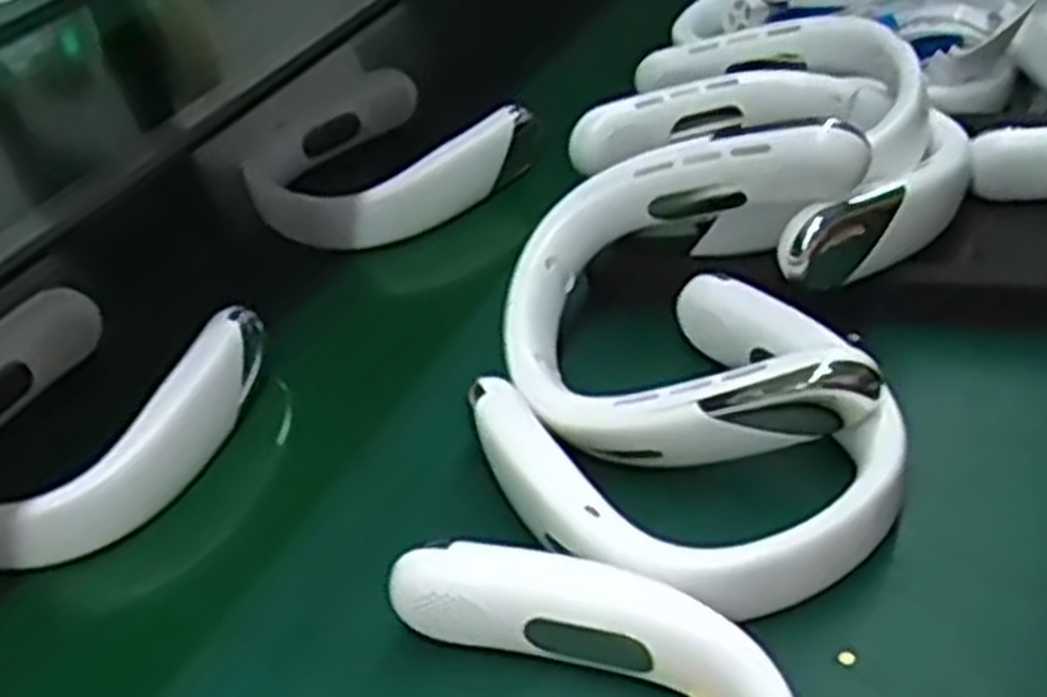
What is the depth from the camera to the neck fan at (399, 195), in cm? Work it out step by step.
Edge pixels: (299, 244), (512, 104)
Real size across the line of sight ≈ 20.4 cm
Size in the image = sqrt((512 - 299)^2 + (244 - 104)^2) = 255 px
Focal length ≈ 1090 px
Distance from the camera = focal length * real size / size in the image = 1090 * 20.4 / 255 = 87.2 cm
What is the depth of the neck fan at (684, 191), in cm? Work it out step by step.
Edge pixels: (506, 363), (875, 363)
Real size across the line of sight ≈ 19.1 cm
Size in the image = 875 - 506 = 369 px
Distance from the camera = focal length * real size / size in the image = 1090 * 19.1 / 369 = 56.4 cm
